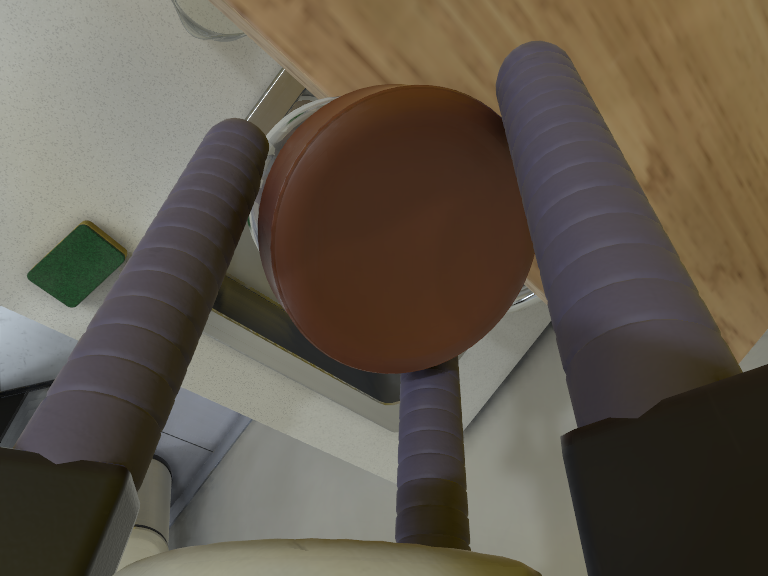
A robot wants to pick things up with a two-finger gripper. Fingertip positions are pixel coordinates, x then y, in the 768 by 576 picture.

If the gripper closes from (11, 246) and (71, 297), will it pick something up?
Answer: No

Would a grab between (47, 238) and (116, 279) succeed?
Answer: Yes

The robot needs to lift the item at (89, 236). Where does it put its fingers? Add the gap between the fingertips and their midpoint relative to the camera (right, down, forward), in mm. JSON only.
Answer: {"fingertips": [[49, 238], [110, 283]], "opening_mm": 86, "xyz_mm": [-386, -34, 614]}

